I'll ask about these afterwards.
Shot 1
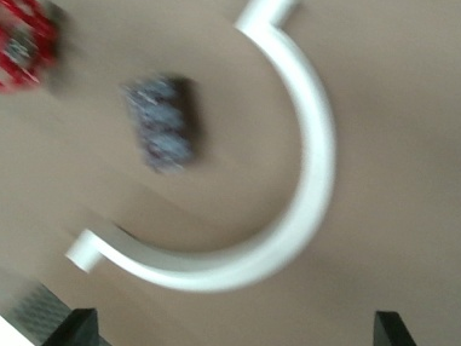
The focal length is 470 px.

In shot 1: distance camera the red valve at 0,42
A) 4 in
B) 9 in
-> B
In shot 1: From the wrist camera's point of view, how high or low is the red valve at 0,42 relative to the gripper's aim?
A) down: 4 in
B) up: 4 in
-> B
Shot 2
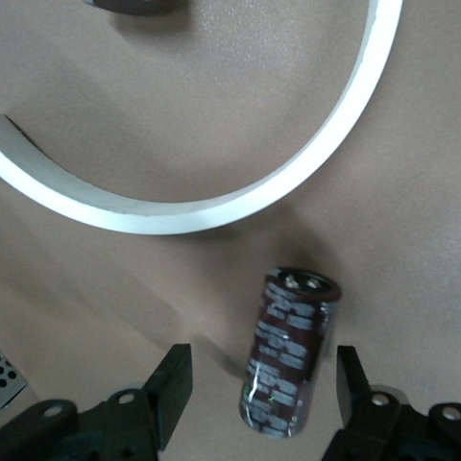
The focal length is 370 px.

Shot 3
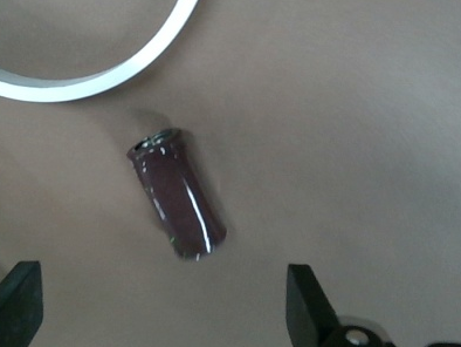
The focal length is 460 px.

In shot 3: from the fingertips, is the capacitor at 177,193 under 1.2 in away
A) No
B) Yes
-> A
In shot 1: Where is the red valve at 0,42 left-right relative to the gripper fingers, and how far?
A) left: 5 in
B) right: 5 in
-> A
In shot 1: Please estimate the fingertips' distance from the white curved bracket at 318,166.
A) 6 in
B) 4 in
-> B
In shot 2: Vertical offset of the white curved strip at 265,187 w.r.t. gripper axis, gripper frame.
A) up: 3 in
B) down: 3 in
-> A
